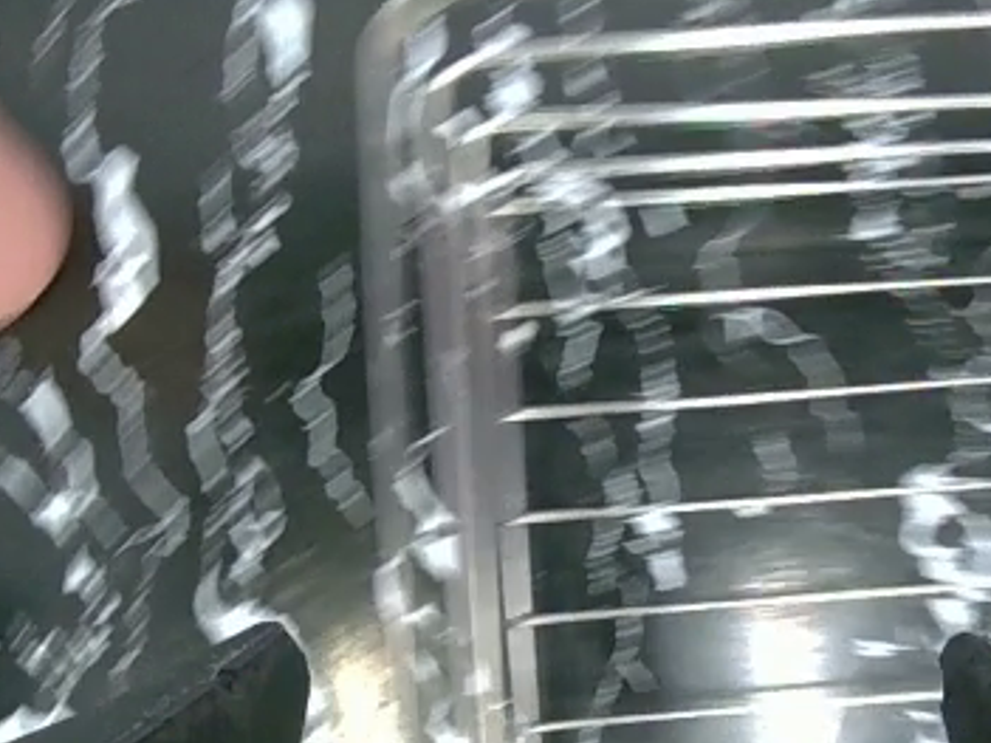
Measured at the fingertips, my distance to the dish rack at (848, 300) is 228 mm.
